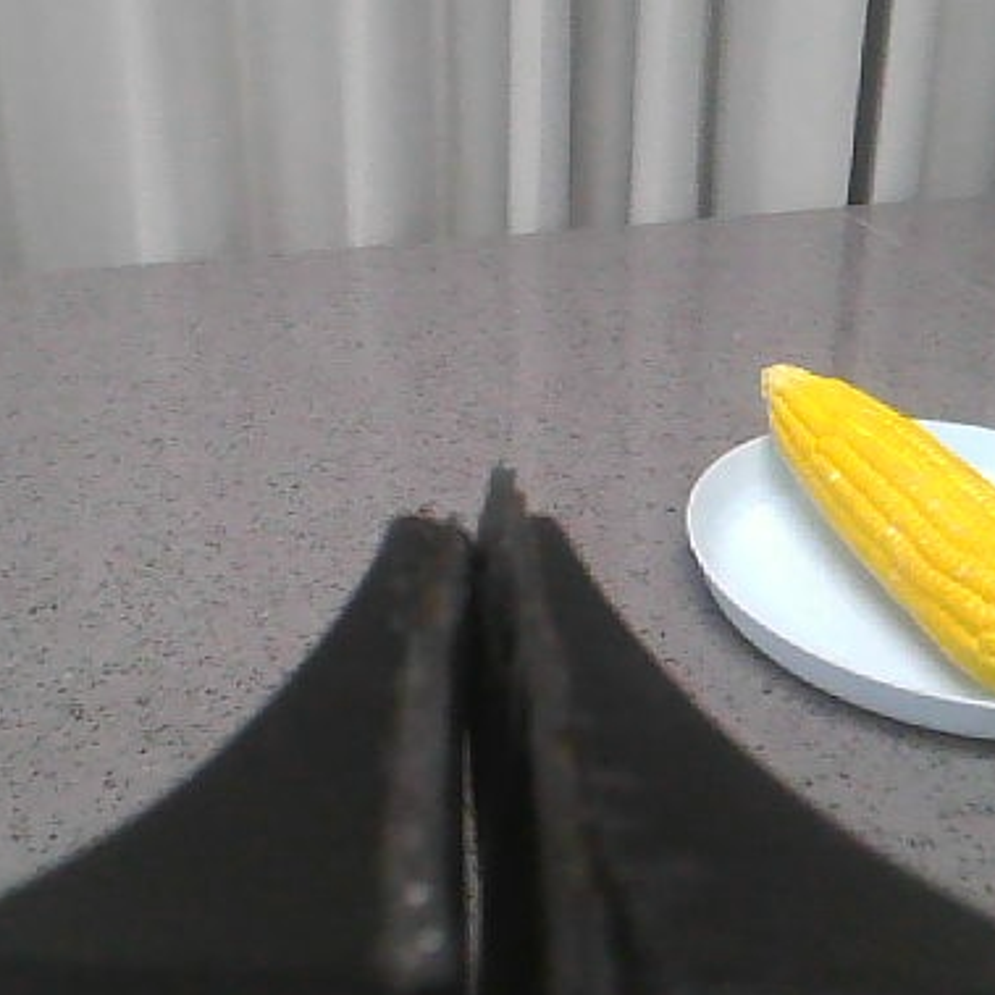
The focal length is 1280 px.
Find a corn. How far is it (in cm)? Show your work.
Location: (938, 523)
Edges: (882, 584), (975, 470)
Apparent size = sqrt((975 - 882)^2 + (584 - 470)^2) = 147 px
Actual size: about 5.1 cm
Depth = focal length * actual size / apparent size = 1280 * 5.1 / 147 = 44.4 cm
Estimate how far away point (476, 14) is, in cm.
81.0
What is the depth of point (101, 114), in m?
0.775
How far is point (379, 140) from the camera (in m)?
0.811
